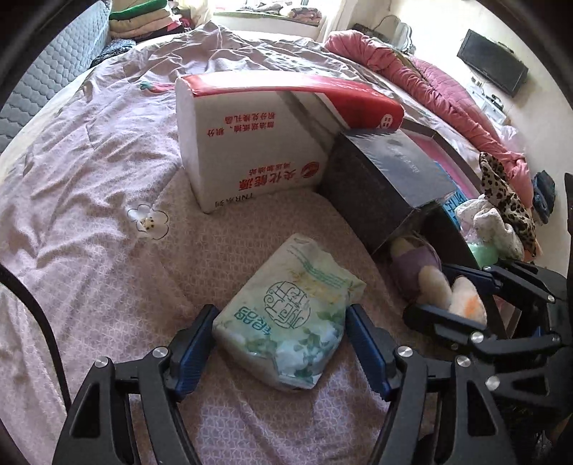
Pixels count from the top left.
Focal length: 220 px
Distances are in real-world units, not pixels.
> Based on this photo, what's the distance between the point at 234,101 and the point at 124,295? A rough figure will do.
The vector from the point at 234,101 to the point at 124,295 has a length of 12 centimeters.
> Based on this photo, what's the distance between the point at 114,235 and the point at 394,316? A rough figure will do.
The vector from the point at 114,235 to the point at 394,316 has a length of 18 centimeters.
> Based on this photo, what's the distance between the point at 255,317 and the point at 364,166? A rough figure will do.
The vector from the point at 255,317 to the point at 364,166 has a length of 11 centimeters.
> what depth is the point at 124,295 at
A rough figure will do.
The estimated depth of the point at 124,295 from the camera is 9 centimeters.
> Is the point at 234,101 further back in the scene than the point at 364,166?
no
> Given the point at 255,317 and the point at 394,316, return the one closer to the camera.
When the point at 255,317 and the point at 394,316 are compared by distance to the camera, the closer is the point at 255,317.
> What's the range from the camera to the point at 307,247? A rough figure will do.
The camera depth at the point at 307,247 is 12 centimeters.
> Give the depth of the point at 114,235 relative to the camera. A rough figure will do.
The camera depth at the point at 114,235 is 11 centimeters.
